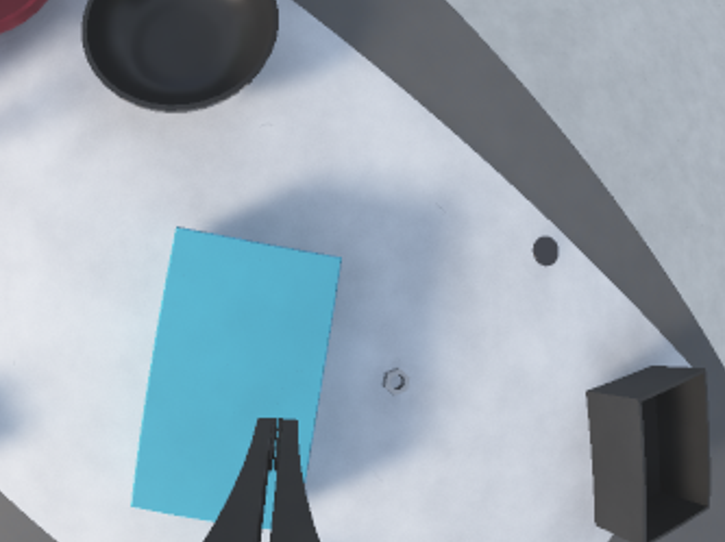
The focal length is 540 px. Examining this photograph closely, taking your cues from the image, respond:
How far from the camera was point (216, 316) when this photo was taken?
0.791 ft

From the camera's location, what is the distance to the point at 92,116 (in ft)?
0.876

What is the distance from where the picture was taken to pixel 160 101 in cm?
26.5

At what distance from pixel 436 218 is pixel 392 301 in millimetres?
54

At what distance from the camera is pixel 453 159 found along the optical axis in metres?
0.317

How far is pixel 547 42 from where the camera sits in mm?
1311

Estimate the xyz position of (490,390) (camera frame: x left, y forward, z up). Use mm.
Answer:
(-76, 312, -72)

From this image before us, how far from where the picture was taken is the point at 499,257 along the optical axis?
1.049 feet

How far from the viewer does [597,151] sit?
4.320 feet

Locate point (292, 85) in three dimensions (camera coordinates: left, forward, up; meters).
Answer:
(0.039, 0.297, 0.106)

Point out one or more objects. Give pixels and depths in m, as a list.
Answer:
- bowl [179, 27]: 0.279 m
- coin [545, 251]: 0.326 m
- box [229, 366]: 0.241 m
- bin [665, 451]: 0.332 m
- nut [403, 382]: 0.294 m

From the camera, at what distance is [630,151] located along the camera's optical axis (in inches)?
53.04
